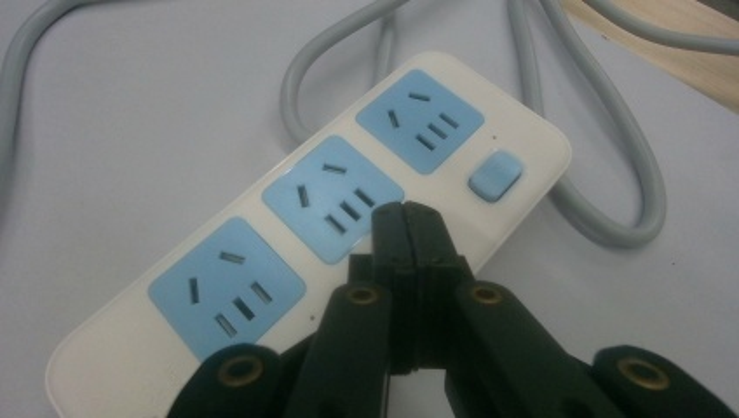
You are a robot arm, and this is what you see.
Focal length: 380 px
Of the pair point (x=504, y=328) and point (x=424, y=110), the one farther out is point (x=424, y=110).
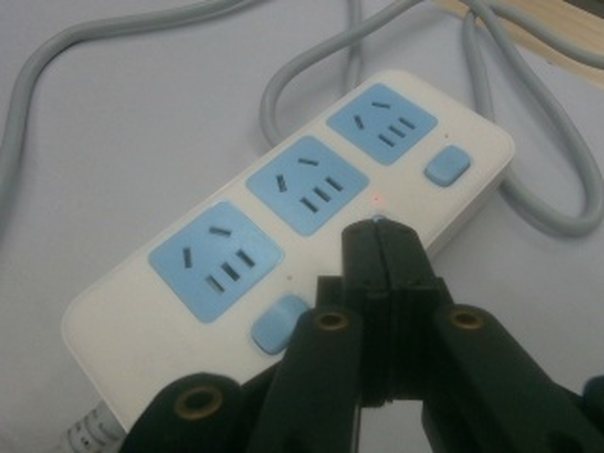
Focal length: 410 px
Of the pair point (x=83, y=136) and point (x=263, y=353), the one farther out is point (x=83, y=136).
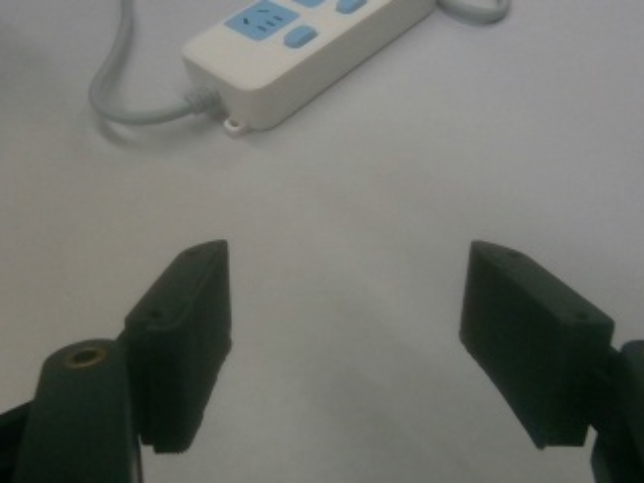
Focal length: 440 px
Of the pair point (x=115, y=379) and point (x=475, y=264), the one farther out is point (x=475, y=264).
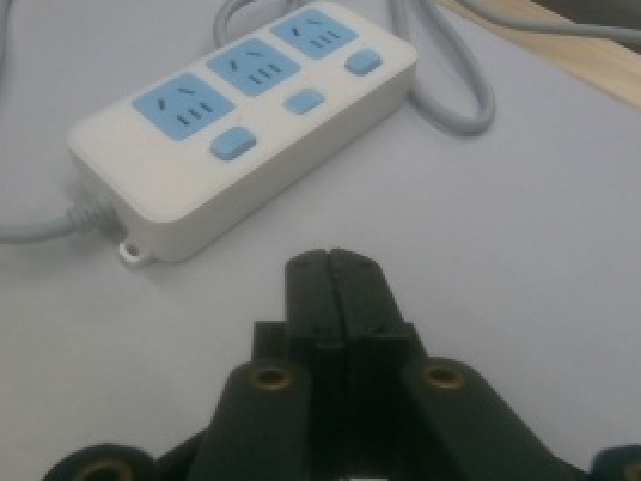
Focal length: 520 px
Of the pair point (x=412, y=51) and point (x=44, y=223), the one farther out is point (x=412, y=51).
